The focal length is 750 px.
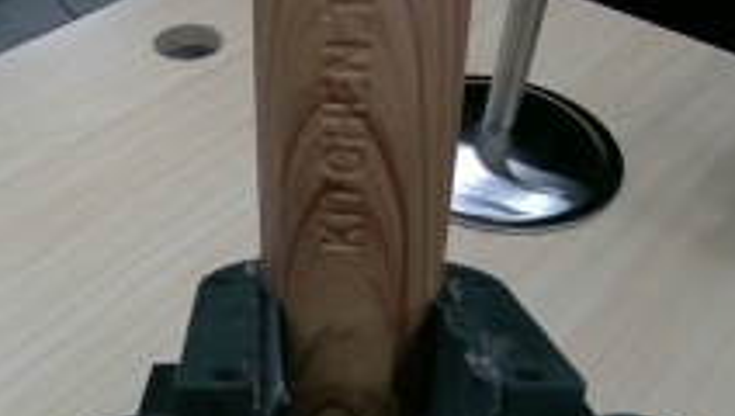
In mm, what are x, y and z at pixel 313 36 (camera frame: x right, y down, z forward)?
(-6, -19, 85)

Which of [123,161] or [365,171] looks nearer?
[365,171]

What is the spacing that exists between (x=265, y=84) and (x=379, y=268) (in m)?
0.026

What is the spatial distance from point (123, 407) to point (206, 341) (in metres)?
0.261

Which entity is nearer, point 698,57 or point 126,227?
point 126,227

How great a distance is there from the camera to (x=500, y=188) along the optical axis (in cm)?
44.0

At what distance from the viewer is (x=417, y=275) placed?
94 mm

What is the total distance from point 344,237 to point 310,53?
0.022m

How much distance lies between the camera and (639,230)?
0.433 m

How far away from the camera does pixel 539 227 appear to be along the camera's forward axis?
0.424 m

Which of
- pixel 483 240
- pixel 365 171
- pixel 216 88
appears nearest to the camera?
pixel 365 171

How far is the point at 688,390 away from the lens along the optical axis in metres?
0.361

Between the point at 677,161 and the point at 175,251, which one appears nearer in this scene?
the point at 175,251

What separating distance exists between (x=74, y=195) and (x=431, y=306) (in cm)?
35.8

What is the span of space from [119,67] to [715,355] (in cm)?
39.7

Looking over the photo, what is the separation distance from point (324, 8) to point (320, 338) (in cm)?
3.9

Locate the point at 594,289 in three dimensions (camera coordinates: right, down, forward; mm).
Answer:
(116, 43, 401)

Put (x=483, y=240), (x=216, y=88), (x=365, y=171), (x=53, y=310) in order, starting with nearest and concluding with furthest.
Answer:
(x=365, y=171) → (x=53, y=310) → (x=483, y=240) → (x=216, y=88)

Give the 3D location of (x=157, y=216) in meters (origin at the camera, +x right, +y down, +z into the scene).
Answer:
(-0.116, 0.005, 0.404)

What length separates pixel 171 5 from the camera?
56.8 cm

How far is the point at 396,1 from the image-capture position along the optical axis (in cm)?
8.4

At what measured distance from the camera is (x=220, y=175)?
0.434m

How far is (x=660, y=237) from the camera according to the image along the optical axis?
16.93 inches
